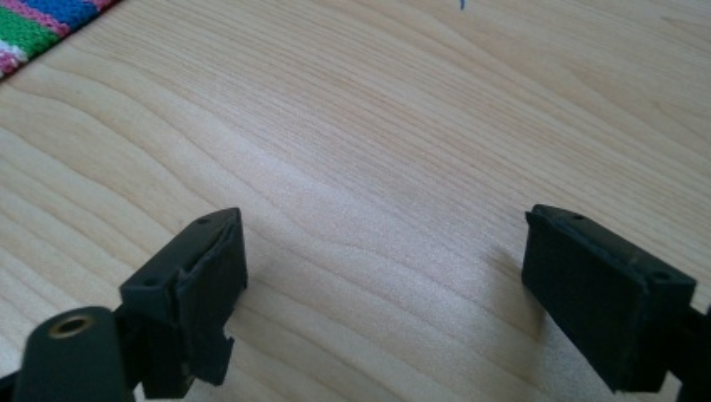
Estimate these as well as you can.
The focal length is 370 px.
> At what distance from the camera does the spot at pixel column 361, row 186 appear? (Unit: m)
About 0.119m.
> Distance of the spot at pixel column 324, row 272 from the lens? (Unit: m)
About 0.105m.
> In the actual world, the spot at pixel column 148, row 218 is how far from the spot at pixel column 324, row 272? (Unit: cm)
About 5.8cm.
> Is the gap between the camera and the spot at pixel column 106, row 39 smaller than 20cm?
Yes.
